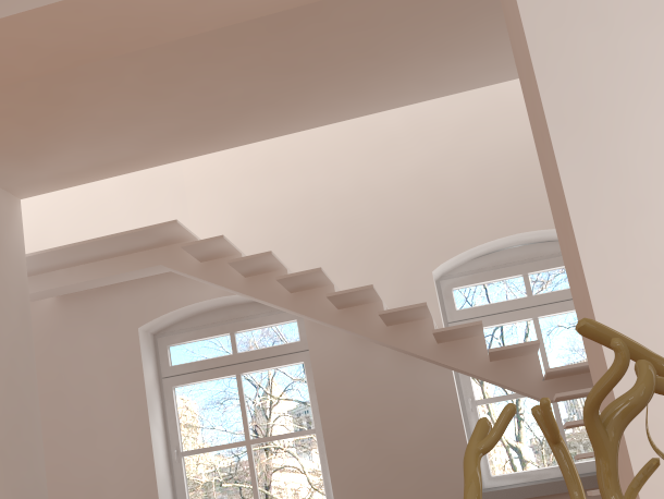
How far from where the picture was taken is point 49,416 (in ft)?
24.1

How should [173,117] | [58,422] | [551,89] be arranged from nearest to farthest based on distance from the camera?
1. [551,89]
2. [173,117]
3. [58,422]

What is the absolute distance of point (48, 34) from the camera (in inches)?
149

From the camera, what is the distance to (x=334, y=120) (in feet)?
20.2

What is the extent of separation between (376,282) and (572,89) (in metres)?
4.12

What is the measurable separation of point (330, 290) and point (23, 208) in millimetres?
2924

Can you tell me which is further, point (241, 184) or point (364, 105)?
point (241, 184)

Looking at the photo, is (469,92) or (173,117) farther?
(469,92)

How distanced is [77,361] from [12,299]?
149 centimetres

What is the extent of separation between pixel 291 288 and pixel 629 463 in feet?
12.2

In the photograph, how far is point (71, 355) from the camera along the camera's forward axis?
7.45 meters

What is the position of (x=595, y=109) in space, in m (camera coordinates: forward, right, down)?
(3.12, 0.82, -0.44)

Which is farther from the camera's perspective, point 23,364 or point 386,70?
point 23,364

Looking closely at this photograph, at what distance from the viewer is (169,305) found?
291 inches

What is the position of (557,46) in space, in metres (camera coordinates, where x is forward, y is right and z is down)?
(3.19, 0.72, -0.65)

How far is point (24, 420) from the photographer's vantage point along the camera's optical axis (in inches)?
230

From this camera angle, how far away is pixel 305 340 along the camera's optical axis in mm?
7495

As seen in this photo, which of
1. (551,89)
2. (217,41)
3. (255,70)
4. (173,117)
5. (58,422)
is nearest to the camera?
(551,89)

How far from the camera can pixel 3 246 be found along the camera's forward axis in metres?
6.08

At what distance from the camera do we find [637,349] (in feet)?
2.59

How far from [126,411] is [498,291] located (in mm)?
3708

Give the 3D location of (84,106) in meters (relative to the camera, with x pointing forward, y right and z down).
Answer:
(5.32, -1.38, -0.80)

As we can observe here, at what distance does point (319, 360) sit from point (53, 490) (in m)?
2.29
